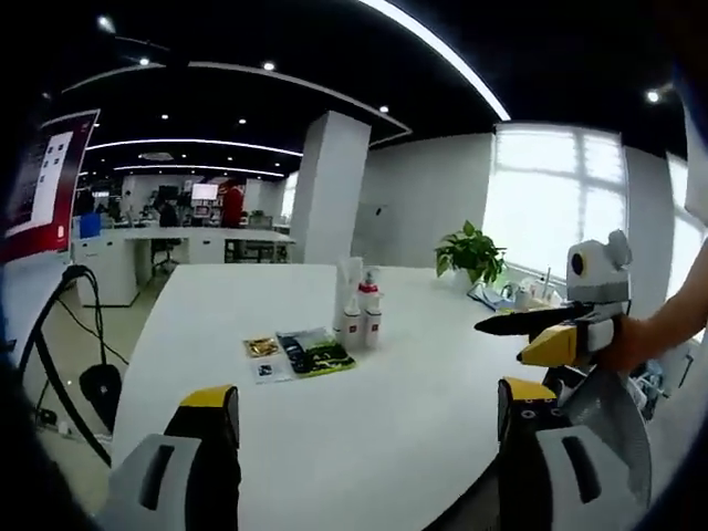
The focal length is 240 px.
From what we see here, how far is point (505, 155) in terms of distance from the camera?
2120mm

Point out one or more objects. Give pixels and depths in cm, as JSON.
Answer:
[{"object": "white table", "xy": [365, 443], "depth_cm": 24.2}]

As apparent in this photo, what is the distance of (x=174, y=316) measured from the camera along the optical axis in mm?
422

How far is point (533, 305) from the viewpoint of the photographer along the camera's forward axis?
83.3 cm

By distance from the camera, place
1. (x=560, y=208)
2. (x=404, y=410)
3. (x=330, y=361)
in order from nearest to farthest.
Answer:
1. (x=404, y=410)
2. (x=330, y=361)
3. (x=560, y=208)

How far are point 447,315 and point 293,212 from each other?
9.388ft

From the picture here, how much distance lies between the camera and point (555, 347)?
12.5cm

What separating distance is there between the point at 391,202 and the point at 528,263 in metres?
2.17

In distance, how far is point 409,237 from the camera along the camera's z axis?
10.428 ft

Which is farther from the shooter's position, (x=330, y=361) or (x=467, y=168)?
(x=467, y=168)

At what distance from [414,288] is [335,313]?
0.70 metres

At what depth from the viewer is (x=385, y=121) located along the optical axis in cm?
287.8

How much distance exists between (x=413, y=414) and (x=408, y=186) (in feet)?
10.90

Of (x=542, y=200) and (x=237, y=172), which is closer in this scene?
(x=542, y=200)

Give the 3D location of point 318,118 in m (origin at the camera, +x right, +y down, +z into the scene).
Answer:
(-0.649, -2.239, 2.635)

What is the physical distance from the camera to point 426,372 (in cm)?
42.3

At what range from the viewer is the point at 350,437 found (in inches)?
9.77

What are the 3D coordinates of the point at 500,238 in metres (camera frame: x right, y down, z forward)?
(1.527, -0.473, 2.288)
